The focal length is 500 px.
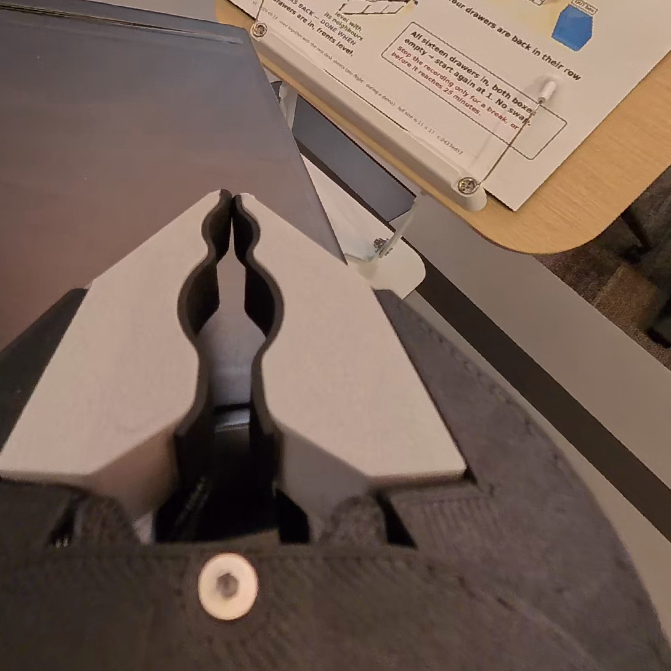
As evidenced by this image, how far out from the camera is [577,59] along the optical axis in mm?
335

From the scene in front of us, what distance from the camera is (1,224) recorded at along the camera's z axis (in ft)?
0.451

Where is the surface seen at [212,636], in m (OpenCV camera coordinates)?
(-0.012, 0.027, 0.051)

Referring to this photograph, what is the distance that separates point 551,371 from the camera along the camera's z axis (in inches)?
21.35

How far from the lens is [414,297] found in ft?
1.703

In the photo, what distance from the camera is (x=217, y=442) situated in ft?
0.459

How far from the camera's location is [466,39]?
339 millimetres

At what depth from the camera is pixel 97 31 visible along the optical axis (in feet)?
0.665

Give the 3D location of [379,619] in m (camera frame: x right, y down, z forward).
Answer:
(0.003, 0.026, 0.055)

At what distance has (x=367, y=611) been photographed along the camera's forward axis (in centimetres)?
5.5

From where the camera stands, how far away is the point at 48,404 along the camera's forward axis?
6.8cm
